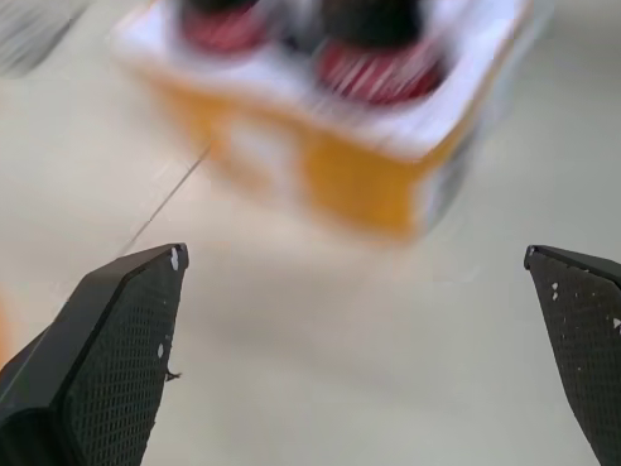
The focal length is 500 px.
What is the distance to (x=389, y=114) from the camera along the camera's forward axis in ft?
0.650

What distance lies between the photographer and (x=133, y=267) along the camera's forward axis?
82 millimetres

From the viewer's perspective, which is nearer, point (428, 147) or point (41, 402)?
point (41, 402)

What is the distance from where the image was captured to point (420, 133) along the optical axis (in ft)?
0.631

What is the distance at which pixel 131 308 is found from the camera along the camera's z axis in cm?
7.5

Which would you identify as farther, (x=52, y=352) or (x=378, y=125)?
(x=378, y=125)

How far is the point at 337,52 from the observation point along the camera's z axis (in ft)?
0.644

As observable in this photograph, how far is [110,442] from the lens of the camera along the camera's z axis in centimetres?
6.7

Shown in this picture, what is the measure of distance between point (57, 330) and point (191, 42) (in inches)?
7.72

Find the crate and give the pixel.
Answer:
(345, 158)

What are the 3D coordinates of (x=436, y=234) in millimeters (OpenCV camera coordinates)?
(68, 1, 269)

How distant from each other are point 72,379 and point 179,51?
0.683ft

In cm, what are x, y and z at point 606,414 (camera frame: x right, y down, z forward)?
(4.6, 2.8, 7.7)

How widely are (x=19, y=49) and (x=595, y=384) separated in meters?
0.480

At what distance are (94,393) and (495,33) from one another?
0.671ft

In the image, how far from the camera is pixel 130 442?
7.3 cm

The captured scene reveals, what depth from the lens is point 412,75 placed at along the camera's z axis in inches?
7.80

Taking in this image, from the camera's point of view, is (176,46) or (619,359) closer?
(619,359)
